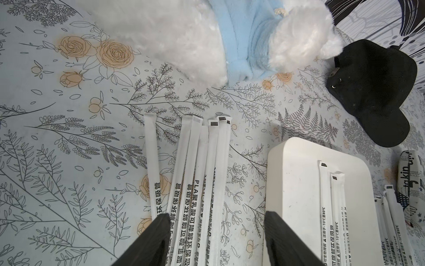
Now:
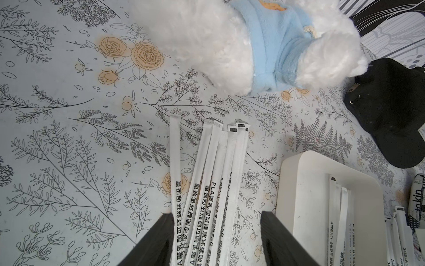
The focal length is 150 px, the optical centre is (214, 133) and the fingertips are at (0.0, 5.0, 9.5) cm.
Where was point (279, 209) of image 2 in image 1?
[268, 201]
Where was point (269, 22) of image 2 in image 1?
[236, 6]
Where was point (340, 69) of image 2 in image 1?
[311, 46]
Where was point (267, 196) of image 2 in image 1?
[255, 188]
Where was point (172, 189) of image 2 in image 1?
[150, 192]
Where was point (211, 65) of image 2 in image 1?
[176, 53]
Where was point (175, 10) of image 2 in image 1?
out of view
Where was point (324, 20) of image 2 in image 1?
[295, 2]
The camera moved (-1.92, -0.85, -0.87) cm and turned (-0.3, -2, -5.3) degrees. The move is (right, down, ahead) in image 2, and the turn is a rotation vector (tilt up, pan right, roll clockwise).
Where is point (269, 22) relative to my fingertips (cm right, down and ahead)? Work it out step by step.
Match in image 1: (236, 6)
Lens distortion: small
Without the rotation = (236, 6) rotated by (0.3, 2, 5.3) degrees = (253, 7)
Parallax in x = 253 - 269 = -16 px
Pixels from centre = 253 - 214 = 39 px
Depth = (focal length * move right - pixels from centre * move ahead) / parallax = (150 * (-1.92) - 39 * (-0.87)) / (-16) = (-288 - (-33.93)) / (-16) = -254.07 / (-16) = 15.9 cm
Right of the camera ~ 5.8 cm
Down from the camera ~ -11.0 cm
Offset = (right, down, depth) - fingertips = (5.8, -11.0, 15.9) - (0.0, 5.0, 9.5) = (5.8, -16.0, 6.4) cm
Is that point where the fingertips would close? no
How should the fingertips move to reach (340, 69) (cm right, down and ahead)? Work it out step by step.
Match in image 1: (311, 46)
Lens distortion: small
Without the rotation = (311, 46) rotated by (0.3, 2, 5.3) degrees = (327, 53)
Parallax in y = 53 - 69 = -16 px
Pixels from centre = 53 - 133 = -80 px
Depth = (focal length * move down - pixels from centre * move ahead) / parallax = (150 * (-0.85) - (-80) * (-0.87)) / (-16) = (-127.5 - 69.6) / (-16) = -197.1 / (-16) = 12.3 cm
Right of the camera ~ 10.3 cm
Down from the camera ~ -5.0 cm
Offset = (right, down, depth) - fingertips = (10.3, -5.0, 12.3) - (0.0, 5.0, 9.5) = (10.3, -10.0, 2.8) cm
Is that point where the fingertips would close? no
